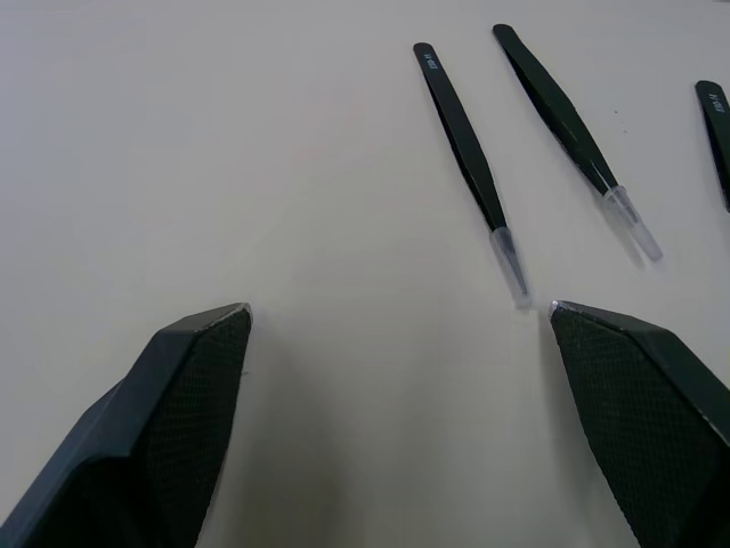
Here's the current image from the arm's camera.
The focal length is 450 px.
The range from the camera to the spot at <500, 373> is 10.1 centimeters.
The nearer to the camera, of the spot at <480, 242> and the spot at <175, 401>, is the spot at <175, 401>.
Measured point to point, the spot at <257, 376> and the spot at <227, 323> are 2.1 centimeters apart.
